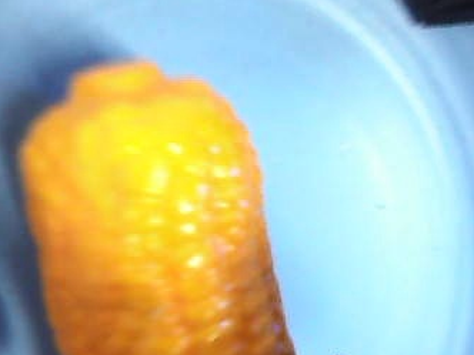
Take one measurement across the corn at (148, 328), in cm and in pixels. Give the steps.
Real size ≈ 5.0 cm
Edges: (57, 348), (281, 301)
Size in pixels = √((281 - 57)² + (348 - 301)²) = 229 px
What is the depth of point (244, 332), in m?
0.132
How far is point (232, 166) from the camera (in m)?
0.137
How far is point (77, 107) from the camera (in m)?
0.138
